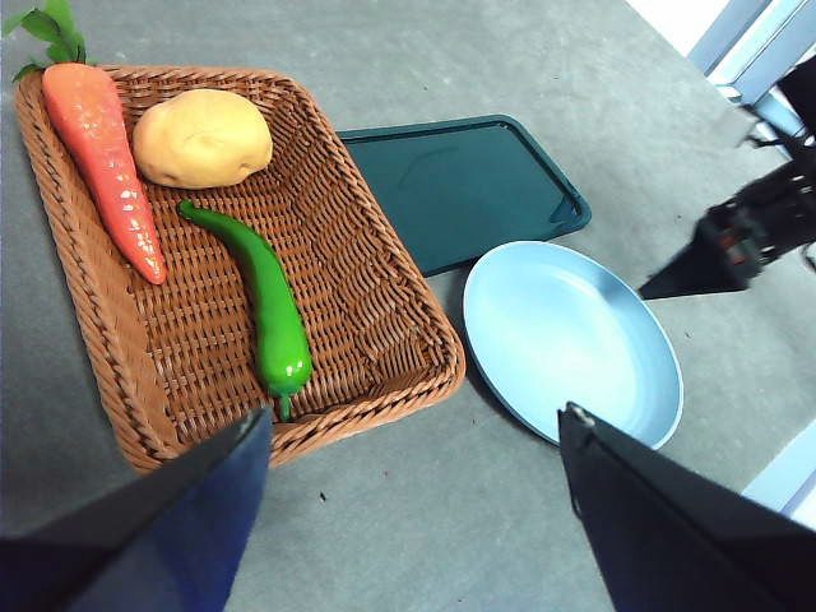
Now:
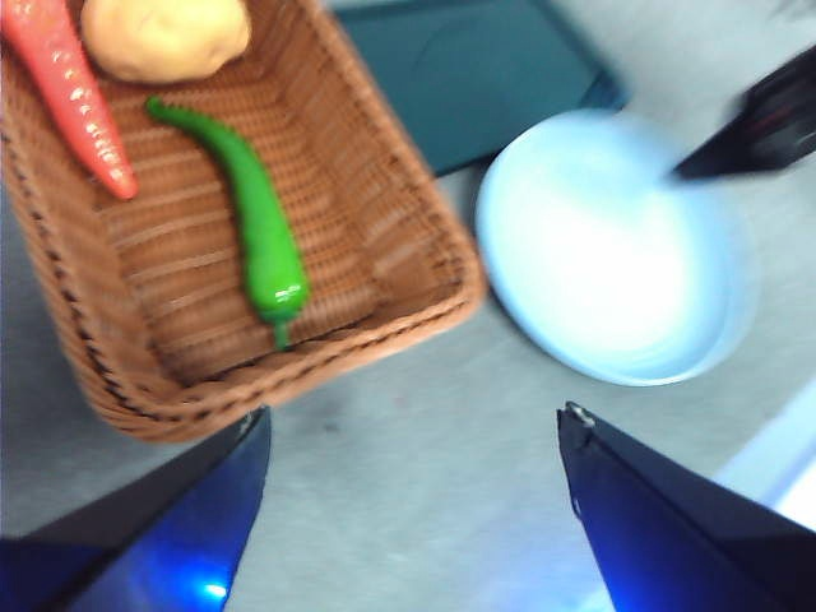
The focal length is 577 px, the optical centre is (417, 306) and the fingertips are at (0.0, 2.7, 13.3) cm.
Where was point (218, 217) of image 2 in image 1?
[235, 303]
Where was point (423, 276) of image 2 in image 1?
[414, 358]
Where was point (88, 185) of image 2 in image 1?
[125, 271]
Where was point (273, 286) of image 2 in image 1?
[283, 360]
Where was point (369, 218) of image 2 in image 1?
[367, 308]
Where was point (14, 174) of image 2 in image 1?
[74, 257]
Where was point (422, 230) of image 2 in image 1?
[413, 318]
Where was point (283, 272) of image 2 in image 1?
[292, 349]
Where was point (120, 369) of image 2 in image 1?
[150, 425]
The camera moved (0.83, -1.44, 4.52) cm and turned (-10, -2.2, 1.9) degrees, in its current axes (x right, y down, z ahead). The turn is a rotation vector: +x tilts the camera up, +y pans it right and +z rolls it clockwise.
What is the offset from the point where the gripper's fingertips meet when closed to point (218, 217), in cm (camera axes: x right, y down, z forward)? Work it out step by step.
Match in image 1: (235, 303)
Lens distortion: small
Without the rotation = (235, 303) rotated by (10, 2.2, -1.9) degrees = (255, 208)
Parallax in x = 255 - 218 = 37 px
Pixels from centre = 255 - 417 = -162 px
Depth = (focal length · move right - pixels from centre · move ahead) / parallax = (577 · 0.83 - (-162) · 4.52) / 37 = (478.91 - (-732.24)) / 37 = 1211.15 / 37 = 32.7 cm
Right of the camera = (x - centre x) · depth / focal length = (218 - 417) · 32.7 / 577 = -11.3 cm
Down from the camera = (y - centre y) · depth / focal length = (217 - 306) · 32.7 / 577 = -5.0 cm
Offset = (right, down, depth) - fingertips = (-11.3, -5.0, 32.7) - (0.0, 2.7, 13.3) = (-11.3, -7.7, 19.4) cm
Between the fingers? no
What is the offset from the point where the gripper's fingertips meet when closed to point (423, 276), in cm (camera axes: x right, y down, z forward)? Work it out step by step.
Match in image 1: (414, 358)
Lens distortion: small
Without the rotation = (414, 358) rotated by (10, 2.2, -1.9) degrees = (436, 257)
Parallax in y = 257 - 276 = -19 px
Pixels from centre = 257 - 306 = -49 px
Depth = (focal length · move down - pixels from centre · move ahead) / parallax = (577 · (-1.44) - (-49) · 4.52) / (-19) = (-830.88 - (-221.48)) / (-19) = -609.4 / (-19) = 32.1 cm
Right of the camera = (x - centre x) · depth / focal length = (423 - 417) · 32.1 / 577 = 0.3 cm
Down from the camera = (y - centre y) · depth / focal length = (276 - 306) · 32.1 / 577 = -1.7 cm
Offset = (right, down, depth) - fingertips = (0.3, -1.7, 32.1) - (0.0, 2.7, 13.3) = (0.3, -4.4, 18.8) cm
Between the fingers? no
